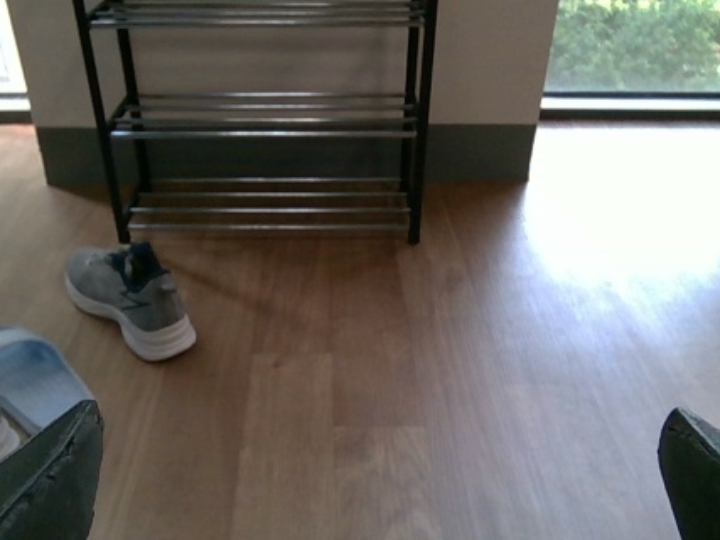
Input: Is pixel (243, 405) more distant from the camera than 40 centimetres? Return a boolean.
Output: true
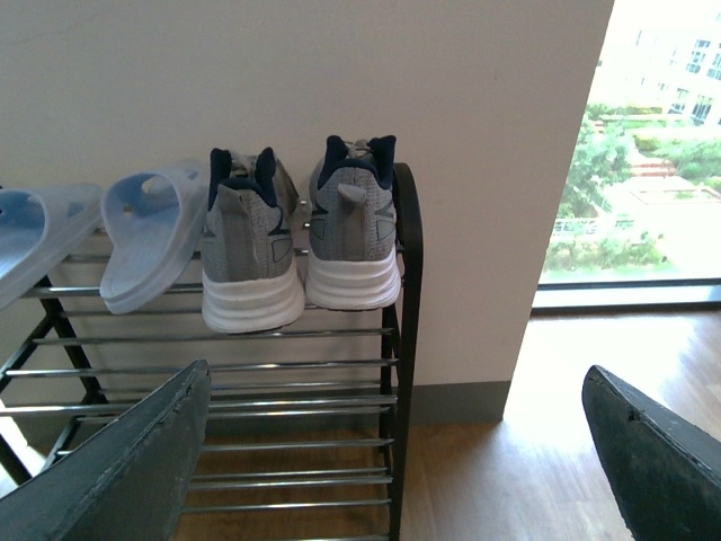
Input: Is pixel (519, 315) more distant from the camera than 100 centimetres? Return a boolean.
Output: false
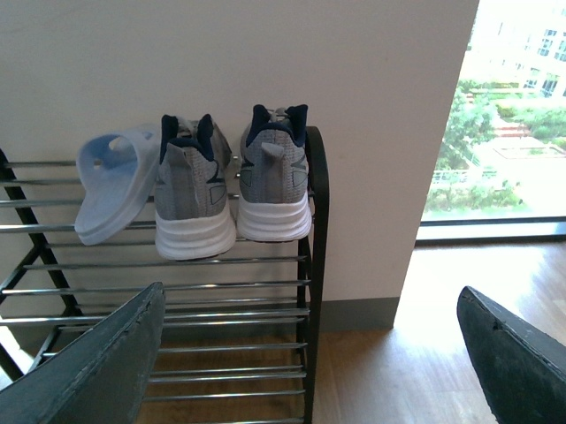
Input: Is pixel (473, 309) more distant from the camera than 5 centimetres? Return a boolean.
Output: true
